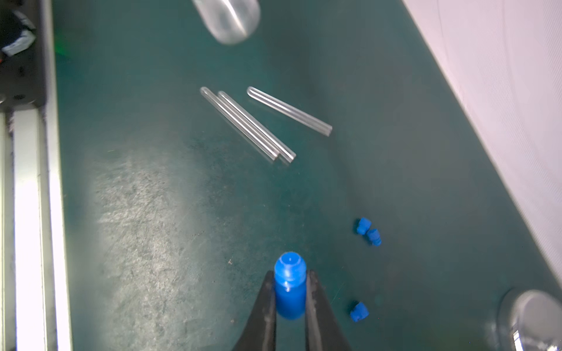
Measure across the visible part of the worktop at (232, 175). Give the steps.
Actual span ≈ 74.9 cm
Endpoints: (62, 175), (497, 175)
Span in the image = 497 − 62 = 435 px
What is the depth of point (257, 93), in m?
0.338
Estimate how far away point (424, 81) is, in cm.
46.3
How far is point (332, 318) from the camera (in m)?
0.067
